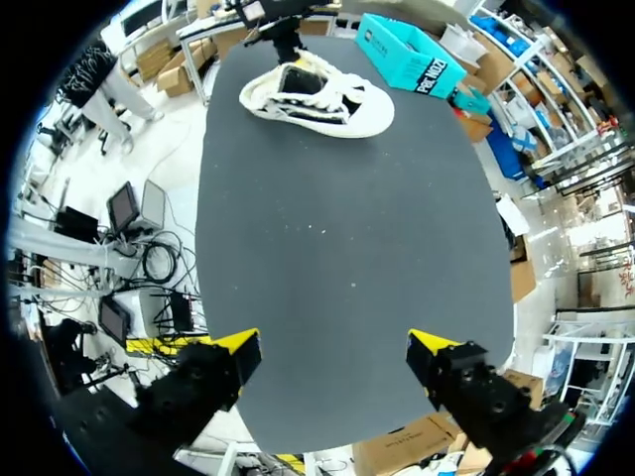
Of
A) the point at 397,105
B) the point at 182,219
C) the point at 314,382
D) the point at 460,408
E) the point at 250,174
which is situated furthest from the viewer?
the point at 182,219

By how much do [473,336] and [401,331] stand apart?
203mm

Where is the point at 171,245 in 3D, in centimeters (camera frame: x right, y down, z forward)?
(-84.3, -4.4, 86.3)

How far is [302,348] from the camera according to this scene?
0.302 m

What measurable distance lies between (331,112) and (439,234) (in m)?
0.295

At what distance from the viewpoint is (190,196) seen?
3.023 feet

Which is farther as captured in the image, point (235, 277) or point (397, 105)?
point (397, 105)

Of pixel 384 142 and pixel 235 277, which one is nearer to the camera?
pixel 235 277

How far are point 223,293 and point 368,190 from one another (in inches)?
11.85

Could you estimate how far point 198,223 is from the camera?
302 mm

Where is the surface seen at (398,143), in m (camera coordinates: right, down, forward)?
(0.146, -0.240, 0.390)

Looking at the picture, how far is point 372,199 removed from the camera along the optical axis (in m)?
0.357

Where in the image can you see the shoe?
[317, 93]

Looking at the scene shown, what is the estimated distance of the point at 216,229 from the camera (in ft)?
1.004

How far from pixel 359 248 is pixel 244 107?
393mm

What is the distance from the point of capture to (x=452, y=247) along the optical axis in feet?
1.228

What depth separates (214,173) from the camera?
1.044ft

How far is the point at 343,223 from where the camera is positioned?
341 mm
